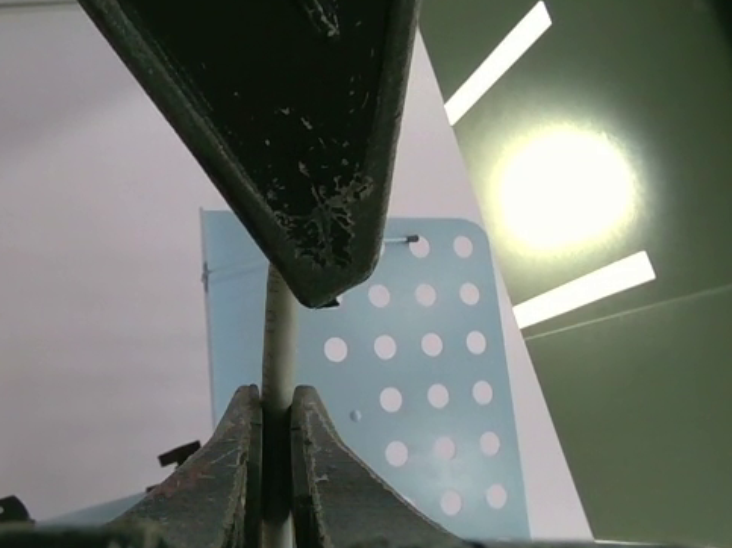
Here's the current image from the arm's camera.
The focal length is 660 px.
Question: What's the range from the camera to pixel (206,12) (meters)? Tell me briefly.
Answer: It's roughly 0.09 m from the lens.

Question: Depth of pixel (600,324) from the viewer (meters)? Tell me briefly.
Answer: It's 1.70 m away.

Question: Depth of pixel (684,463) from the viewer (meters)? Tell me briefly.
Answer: Looks like 1.64 m.

